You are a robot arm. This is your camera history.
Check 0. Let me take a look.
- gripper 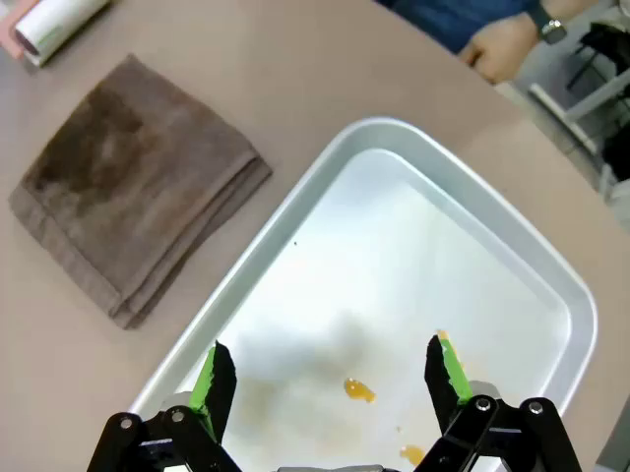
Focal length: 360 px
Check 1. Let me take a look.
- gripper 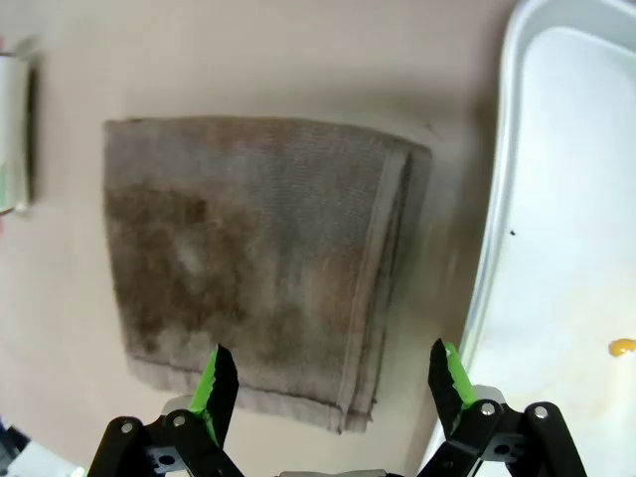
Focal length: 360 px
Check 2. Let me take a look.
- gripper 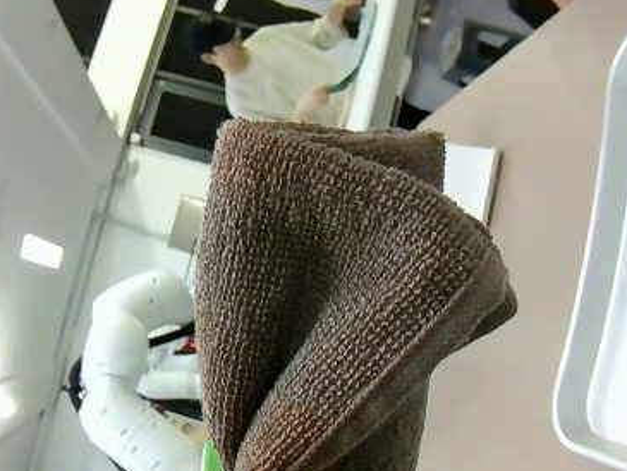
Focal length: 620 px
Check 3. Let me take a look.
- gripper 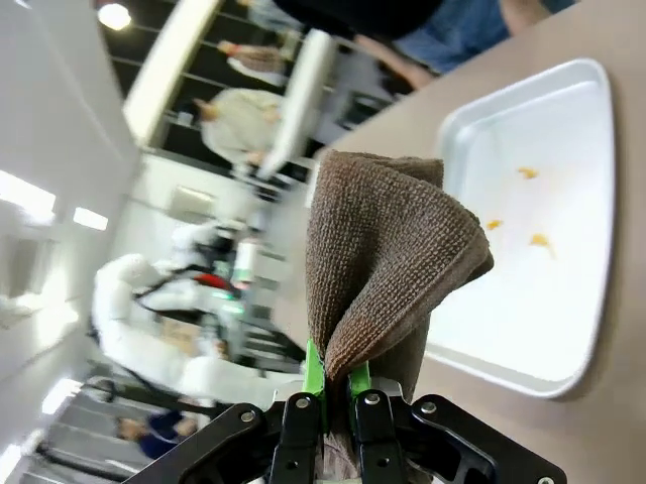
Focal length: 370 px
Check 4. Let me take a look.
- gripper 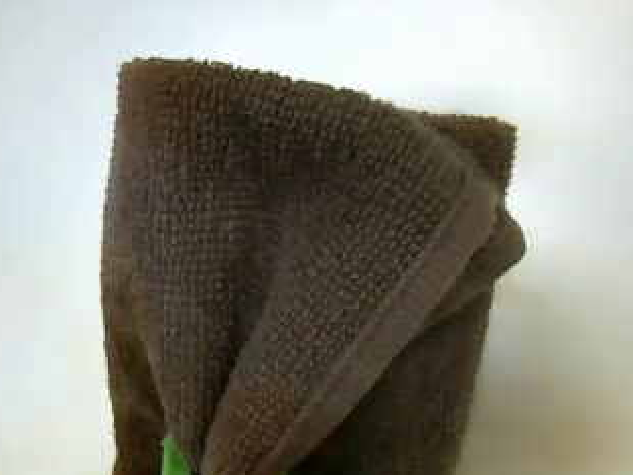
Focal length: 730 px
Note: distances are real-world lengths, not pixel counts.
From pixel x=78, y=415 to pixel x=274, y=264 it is 3.4 inches.
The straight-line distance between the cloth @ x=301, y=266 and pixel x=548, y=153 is 3.0 inches.
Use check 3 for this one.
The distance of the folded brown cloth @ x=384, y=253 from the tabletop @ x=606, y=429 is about 11.1 inches.
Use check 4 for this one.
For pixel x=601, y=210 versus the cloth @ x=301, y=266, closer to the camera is the cloth @ x=301, y=266.
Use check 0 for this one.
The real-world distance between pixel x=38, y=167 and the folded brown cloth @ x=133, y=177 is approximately 3.6 inches.
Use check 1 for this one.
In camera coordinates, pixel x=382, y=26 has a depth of 5.6 inches.
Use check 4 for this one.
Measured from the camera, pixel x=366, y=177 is 4.3 inches away.
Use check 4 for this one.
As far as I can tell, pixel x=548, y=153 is 6.2 inches from the camera.
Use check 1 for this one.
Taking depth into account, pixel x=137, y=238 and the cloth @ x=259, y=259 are 2.8 inches apart.
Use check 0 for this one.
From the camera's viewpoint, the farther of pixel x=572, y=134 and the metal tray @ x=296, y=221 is pixel x=572, y=134.
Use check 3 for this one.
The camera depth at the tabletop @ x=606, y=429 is 8.5 inches.
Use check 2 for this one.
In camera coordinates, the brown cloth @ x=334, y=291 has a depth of 4.8 inches.
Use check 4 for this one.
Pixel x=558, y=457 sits 6.4 inches from the camera.
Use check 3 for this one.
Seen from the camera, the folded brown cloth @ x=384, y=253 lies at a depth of 4.6 inches.
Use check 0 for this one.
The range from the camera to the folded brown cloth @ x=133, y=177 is 9.2 inches.
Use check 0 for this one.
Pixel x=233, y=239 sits 9.8 inches from the camera.
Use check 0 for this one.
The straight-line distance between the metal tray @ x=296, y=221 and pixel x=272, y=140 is 2.7 inches.
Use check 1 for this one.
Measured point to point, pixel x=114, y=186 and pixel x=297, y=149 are 4.1 inches apart.
